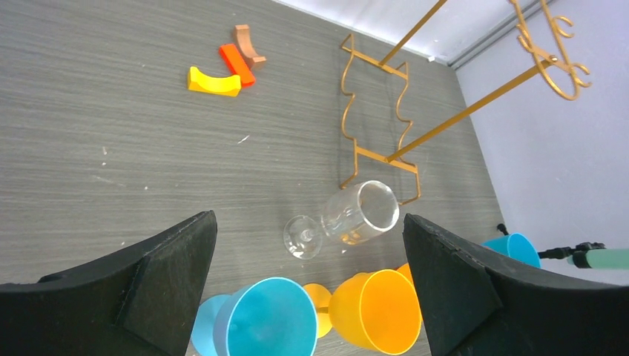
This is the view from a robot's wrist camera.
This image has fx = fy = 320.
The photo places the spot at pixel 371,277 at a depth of 13 in.
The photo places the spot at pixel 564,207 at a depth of 29 in.
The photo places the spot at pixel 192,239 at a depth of 5 in.
